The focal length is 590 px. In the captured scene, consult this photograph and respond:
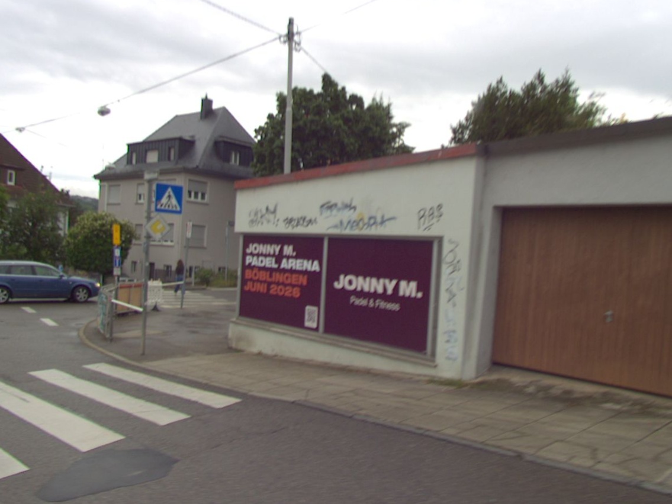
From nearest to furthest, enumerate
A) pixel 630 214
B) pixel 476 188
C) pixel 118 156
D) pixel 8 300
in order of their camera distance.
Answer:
1. pixel 630 214
2. pixel 476 188
3. pixel 8 300
4. pixel 118 156

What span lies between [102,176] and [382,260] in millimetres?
43266

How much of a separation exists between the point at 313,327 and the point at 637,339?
18.3 ft

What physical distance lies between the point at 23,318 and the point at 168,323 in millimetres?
3957

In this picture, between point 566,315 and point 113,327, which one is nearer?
point 566,315

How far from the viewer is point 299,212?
1128 cm

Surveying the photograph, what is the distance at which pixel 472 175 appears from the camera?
8535 mm

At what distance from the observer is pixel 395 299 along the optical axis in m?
9.64

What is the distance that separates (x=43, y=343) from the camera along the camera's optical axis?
12169 millimetres

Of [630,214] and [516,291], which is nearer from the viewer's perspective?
[630,214]

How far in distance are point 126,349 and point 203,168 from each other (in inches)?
1206

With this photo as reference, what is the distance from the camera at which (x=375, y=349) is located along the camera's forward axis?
9739 mm

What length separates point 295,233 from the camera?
11.5 m

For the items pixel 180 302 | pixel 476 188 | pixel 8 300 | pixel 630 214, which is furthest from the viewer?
pixel 180 302

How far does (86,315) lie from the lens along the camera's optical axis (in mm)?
17862

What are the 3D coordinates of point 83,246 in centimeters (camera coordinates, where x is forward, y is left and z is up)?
(3742, 1614, 35)

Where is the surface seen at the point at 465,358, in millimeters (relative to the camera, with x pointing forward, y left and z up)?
(8501, -1861, -1496)

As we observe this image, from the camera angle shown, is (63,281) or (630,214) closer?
(630,214)

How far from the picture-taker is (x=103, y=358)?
10.7 metres

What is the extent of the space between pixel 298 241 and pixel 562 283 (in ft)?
16.9

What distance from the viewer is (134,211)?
45481mm

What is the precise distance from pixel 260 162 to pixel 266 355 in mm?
31252

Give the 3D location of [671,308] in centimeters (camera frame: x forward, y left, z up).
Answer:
(702, -394, -65)
